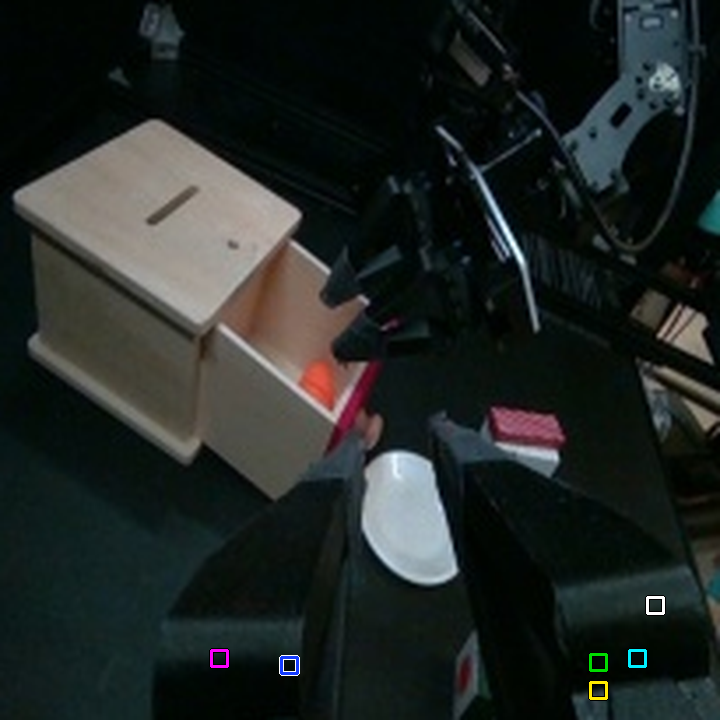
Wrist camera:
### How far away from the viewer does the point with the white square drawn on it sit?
7.1 cm

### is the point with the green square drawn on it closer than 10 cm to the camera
Yes

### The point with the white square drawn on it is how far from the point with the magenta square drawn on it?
5.8 cm

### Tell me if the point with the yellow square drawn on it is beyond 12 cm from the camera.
No

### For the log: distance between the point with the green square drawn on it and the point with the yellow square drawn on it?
0.3 cm

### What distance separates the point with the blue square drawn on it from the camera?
7.0 cm

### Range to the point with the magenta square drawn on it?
7.1 cm

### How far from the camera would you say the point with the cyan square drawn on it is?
7.0 cm

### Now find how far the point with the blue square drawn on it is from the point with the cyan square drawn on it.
4.6 cm

